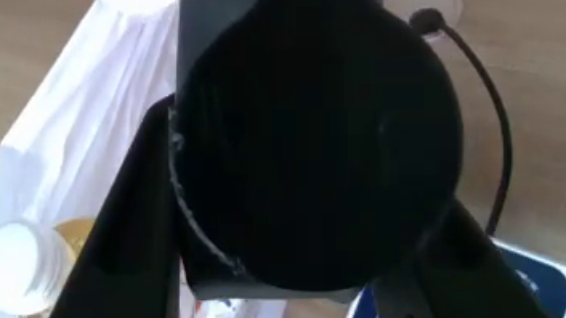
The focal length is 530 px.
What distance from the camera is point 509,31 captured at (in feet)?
1.246

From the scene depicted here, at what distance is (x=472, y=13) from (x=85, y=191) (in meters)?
0.315

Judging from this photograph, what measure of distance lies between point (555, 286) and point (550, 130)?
119 millimetres

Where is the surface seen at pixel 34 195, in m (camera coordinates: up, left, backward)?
(-0.027, 0.181, -0.364)

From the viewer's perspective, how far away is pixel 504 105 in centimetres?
35.9

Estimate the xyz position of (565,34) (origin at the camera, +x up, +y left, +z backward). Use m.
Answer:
(0.083, -0.185, -0.366)

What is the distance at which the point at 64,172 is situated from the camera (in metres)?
0.374

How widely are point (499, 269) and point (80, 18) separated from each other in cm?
53.6

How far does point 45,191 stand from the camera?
1.206ft

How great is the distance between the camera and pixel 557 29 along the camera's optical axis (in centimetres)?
36.9

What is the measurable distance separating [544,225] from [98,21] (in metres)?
0.307

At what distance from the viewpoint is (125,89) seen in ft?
1.270

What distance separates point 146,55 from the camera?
391mm

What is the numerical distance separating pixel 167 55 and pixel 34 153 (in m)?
0.127

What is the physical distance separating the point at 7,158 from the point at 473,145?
0.321 meters

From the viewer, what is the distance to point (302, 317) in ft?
1.121

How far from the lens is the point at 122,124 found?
391 mm

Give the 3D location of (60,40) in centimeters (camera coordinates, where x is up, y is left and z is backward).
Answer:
(12.6, 23.7, -52.7)
